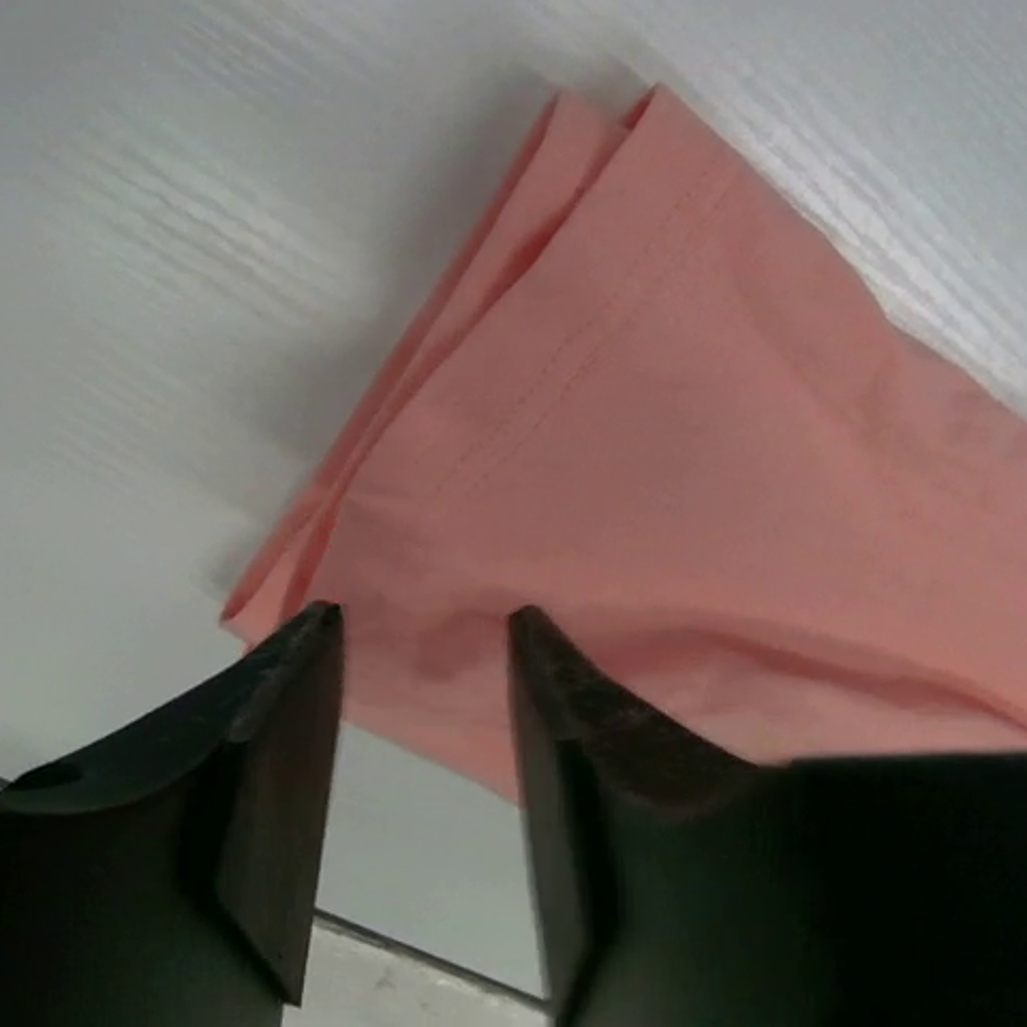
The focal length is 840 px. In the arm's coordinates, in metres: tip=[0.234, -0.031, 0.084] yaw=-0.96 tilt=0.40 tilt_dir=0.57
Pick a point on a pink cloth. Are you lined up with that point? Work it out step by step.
Pink cloth: pixel (651, 422)
Where the gripper would land: (427, 465)
Offset right in the picture ~ 0.055 m
Offset up in the picture ~ 0.010 m
Picture right, in the arm's axes = (cos(yaw), sin(yaw)) = (cos(-0.96), sin(-0.96)) = (0.574, -0.819)
Picture up, in the arm's axes = (-sin(yaw), cos(yaw)) = (0.819, 0.574)
Move = offset right * picture right + offset up * picture up = 0.055 * (0.574, -0.819) + 0.010 * (0.819, 0.574) = (0.040, -0.039) m
New position = tip + move = (0.234, -0.031) + (0.040, -0.039) = (0.274, -0.070) m
Length of the move = sqrt(0.040**2 + (-0.039)**2) = 0.056 m
Lined up (within 0.02 m)? 0.056 >= 0.02, so no
